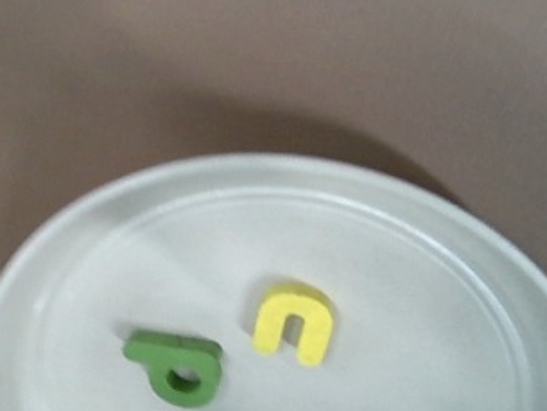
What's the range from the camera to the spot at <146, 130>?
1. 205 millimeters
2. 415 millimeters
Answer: 1
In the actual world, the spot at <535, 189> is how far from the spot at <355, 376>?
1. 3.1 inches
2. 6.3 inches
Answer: 1
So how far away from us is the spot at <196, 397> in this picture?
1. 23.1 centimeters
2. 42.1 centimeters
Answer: 1
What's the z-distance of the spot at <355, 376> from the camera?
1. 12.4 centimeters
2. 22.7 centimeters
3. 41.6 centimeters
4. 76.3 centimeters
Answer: 2
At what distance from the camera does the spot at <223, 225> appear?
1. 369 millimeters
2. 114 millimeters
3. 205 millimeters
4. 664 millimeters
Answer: 3
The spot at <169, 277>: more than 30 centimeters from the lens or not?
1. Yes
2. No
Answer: 2
